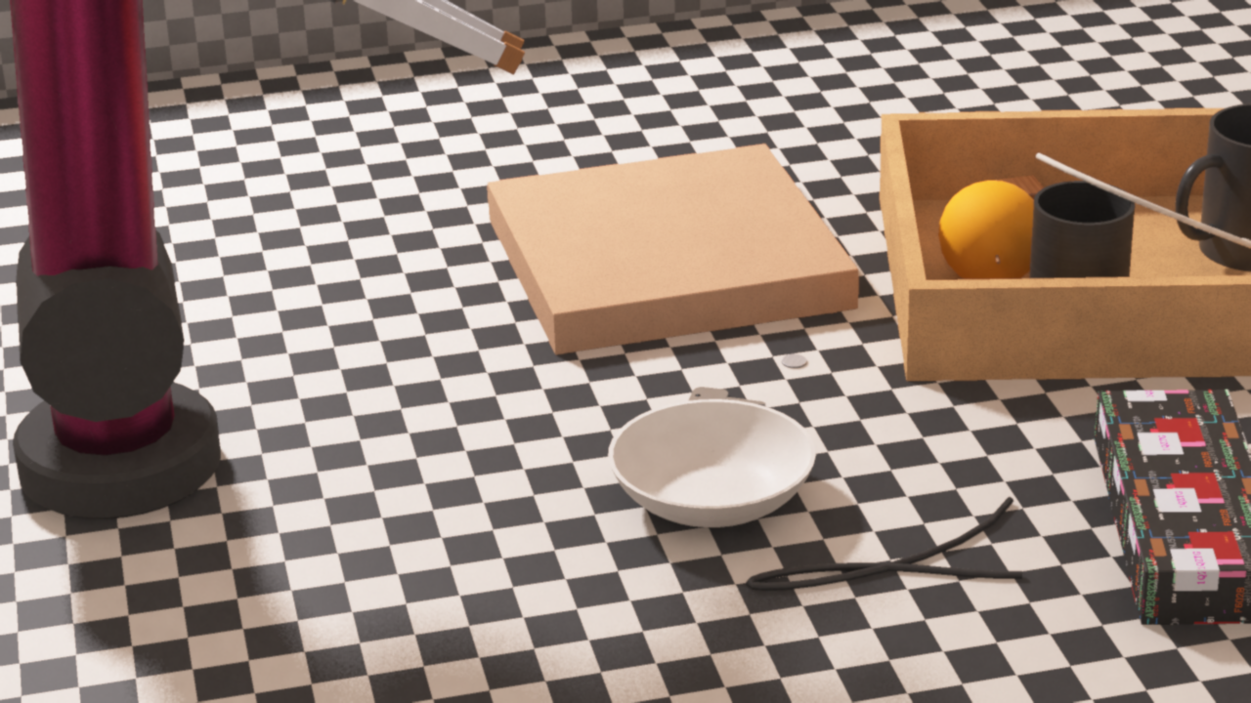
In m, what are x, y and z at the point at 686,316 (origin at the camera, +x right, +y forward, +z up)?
(0.045, 1.950, 0.026)

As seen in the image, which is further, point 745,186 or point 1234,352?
point 745,186

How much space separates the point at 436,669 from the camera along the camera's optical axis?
160.2 cm

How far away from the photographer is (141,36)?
165.9cm

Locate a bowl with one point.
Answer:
(711, 461)

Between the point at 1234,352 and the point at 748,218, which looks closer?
the point at 1234,352

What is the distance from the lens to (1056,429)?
1827mm

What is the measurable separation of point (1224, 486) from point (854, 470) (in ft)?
0.823

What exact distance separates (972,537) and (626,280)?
0.380m

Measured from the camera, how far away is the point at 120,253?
1699 mm

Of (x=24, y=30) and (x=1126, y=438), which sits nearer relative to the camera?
(x=24, y=30)

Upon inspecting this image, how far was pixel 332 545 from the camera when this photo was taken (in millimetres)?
1725

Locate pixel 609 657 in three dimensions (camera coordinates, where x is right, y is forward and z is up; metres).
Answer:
(-0.010, 1.608, -0.188)

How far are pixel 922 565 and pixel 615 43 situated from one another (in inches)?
35.58

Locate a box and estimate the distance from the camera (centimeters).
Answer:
(668, 248), 200.6 centimeters

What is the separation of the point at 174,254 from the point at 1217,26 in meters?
1.000

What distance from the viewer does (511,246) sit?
6.726 ft

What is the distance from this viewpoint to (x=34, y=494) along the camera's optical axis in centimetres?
176.9

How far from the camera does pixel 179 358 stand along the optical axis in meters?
1.722
